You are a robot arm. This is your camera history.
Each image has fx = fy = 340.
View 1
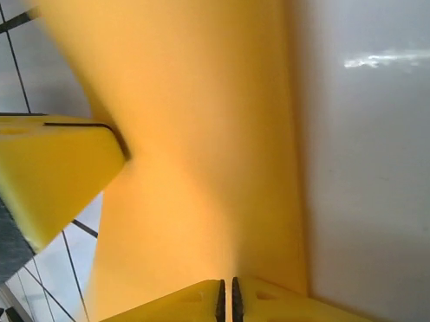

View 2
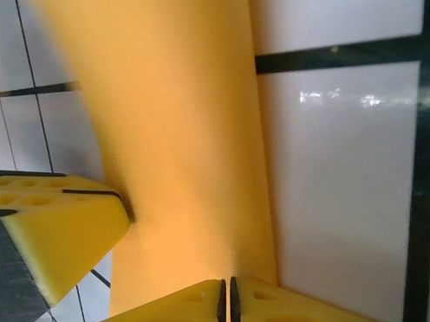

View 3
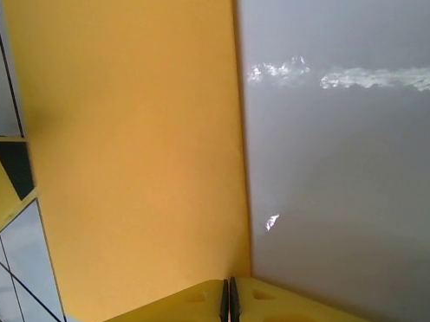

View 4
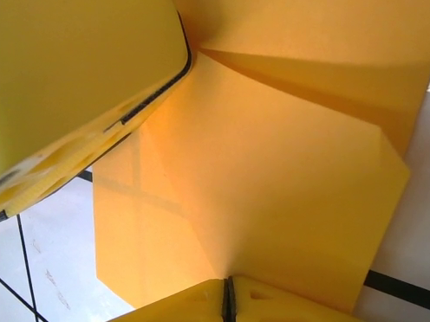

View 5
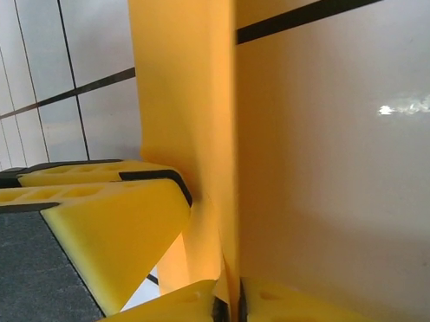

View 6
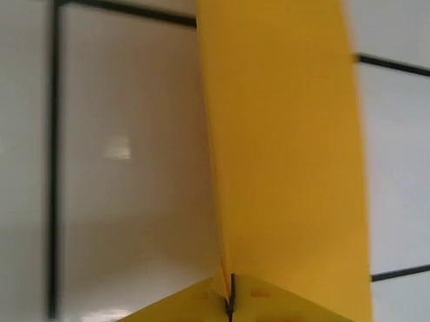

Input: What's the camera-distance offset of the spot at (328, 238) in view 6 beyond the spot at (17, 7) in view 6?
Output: 53mm
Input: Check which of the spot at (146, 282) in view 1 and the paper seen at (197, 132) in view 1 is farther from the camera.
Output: the spot at (146, 282) in view 1
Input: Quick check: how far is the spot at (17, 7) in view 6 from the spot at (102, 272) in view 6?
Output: 79mm
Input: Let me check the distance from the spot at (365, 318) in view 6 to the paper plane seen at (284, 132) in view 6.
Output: 104mm
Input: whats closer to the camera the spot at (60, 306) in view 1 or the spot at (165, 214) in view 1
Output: the spot at (165, 214) in view 1
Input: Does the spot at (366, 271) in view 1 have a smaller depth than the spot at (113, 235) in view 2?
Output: yes
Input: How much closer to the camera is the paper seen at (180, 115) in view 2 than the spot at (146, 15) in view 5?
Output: 37mm
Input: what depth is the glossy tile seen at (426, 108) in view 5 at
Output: 63mm
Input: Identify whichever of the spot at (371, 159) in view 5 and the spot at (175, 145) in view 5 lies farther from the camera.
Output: the spot at (175, 145) in view 5
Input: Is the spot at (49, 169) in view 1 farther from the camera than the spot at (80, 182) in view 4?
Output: no
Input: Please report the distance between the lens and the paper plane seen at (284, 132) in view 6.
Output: 131mm
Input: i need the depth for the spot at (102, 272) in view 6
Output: 108mm
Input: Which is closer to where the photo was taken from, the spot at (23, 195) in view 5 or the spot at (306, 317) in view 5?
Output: the spot at (306, 317) in view 5
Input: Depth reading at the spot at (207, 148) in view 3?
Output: 87mm
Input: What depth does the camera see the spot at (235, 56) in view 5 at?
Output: 97mm
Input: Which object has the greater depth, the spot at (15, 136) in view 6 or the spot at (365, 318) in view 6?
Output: the spot at (365, 318) in view 6
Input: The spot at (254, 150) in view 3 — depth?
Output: 80mm
